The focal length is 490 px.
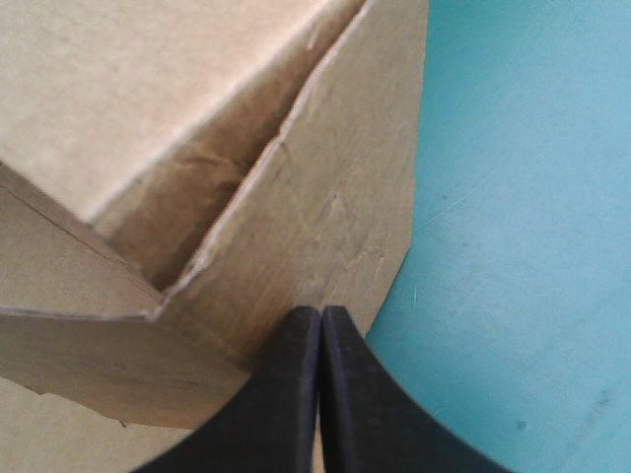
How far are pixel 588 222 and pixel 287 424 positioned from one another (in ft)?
0.736

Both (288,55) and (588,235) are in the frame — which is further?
(588,235)

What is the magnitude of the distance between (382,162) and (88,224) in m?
0.098

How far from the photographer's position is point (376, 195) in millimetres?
156

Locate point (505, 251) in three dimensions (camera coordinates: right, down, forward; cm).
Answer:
(9.8, 2.0, 25.0)

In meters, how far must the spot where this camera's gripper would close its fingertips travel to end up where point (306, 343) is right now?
0.026

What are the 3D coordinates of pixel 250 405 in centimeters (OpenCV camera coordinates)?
(-1.0, 3.0, 7.6)

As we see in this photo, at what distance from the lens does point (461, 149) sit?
271 millimetres

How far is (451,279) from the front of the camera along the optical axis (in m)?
0.253

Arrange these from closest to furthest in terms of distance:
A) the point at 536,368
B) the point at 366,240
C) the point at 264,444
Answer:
the point at 264,444, the point at 366,240, the point at 536,368

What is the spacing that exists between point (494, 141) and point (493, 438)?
15.0 centimetres

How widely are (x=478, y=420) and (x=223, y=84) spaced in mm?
215

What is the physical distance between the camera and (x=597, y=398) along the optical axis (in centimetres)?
22.2

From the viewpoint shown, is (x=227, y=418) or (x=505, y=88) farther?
(x=505, y=88)

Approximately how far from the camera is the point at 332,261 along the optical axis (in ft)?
0.451

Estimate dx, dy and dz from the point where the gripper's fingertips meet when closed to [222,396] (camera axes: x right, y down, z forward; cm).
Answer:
(-2.5, 1.5, 0.5)

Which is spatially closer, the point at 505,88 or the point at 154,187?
the point at 154,187

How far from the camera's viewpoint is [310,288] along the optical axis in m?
0.126

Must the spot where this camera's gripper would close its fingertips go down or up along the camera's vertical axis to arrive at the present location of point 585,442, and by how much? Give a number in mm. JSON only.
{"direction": "down", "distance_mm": 70}

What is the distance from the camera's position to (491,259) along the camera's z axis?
251 mm

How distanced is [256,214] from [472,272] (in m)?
0.190

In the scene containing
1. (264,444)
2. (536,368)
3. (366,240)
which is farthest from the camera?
(536,368)

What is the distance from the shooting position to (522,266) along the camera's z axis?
0.246 meters

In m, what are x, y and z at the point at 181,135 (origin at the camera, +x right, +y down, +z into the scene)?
(-0.020, -0.012, 0.073)

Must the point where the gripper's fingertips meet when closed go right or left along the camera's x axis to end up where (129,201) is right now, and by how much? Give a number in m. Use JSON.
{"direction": "left", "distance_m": 0.027}

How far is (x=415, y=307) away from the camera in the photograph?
254mm

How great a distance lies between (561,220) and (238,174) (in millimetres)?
214
